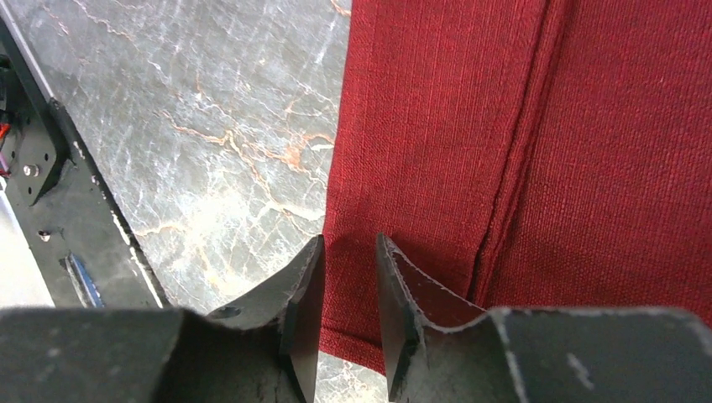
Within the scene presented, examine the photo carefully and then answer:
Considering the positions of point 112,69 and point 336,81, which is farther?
point 112,69

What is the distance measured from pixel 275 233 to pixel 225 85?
88 mm

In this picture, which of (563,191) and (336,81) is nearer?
(563,191)

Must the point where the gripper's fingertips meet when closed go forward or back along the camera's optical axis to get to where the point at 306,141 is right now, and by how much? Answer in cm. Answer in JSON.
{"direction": "forward", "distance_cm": 2.8}

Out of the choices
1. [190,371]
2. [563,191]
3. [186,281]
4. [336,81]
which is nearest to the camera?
[190,371]

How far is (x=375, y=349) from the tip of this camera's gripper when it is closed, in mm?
47

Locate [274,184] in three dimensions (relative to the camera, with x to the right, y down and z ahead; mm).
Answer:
(-42, -10, 189)

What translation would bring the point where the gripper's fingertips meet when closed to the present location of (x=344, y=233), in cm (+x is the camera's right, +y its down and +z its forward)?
(-0.3, -0.3, 0.8)

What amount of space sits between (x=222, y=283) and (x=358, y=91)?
0.136 metres

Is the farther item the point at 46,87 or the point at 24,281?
the point at 24,281

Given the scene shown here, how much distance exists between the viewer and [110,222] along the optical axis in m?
0.260

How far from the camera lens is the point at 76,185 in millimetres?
278

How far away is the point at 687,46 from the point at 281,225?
0.551 ft

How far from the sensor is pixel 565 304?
0.122m

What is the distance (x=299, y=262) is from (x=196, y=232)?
0.438 feet

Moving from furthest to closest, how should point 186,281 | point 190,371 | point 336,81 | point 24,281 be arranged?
point 24,281 > point 186,281 > point 336,81 > point 190,371

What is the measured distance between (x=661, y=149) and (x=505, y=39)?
60 millimetres

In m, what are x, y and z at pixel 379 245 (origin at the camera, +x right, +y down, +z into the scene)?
(0.009, 0.016, 0.136)

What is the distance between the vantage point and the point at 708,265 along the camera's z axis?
0.103m

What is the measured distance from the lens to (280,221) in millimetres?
188

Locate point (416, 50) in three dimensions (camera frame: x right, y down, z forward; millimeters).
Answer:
(24, -59, 141)

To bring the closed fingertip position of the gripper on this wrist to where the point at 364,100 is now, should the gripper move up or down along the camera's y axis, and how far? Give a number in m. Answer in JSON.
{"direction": "up", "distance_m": 0.060}

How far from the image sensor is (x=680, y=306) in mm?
106

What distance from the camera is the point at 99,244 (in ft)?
0.876

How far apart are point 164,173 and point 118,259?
0.081 meters

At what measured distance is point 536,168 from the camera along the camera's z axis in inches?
4.87

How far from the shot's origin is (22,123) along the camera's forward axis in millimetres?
295
